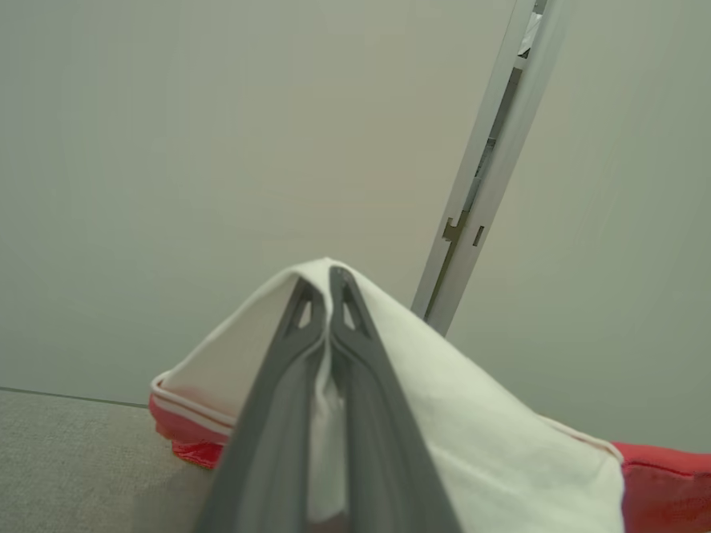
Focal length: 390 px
[request] whats closer to the camera point (458, 61) or point (617, 261)
[reply] Point (458, 61)
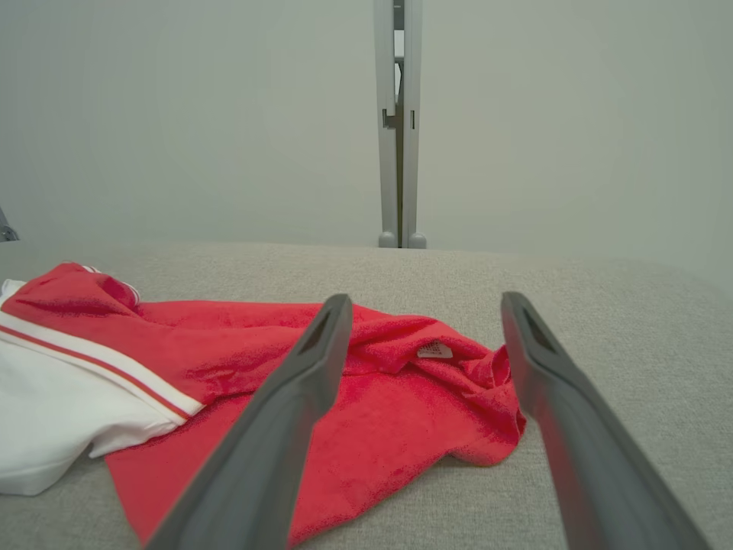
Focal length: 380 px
[request] whats closer to the camera point (269, 399) or point (447, 194)
[reply] Point (269, 399)
